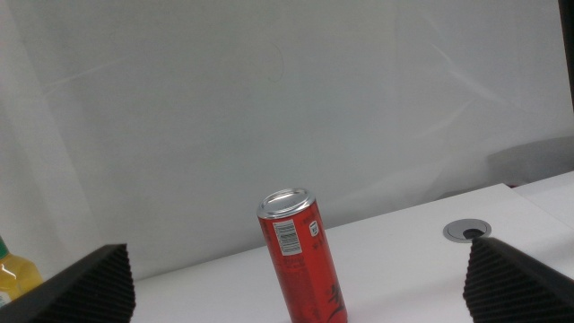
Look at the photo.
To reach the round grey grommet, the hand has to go right.
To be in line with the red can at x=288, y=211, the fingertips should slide 4 mm to the left.
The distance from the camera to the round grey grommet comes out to 500 mm.
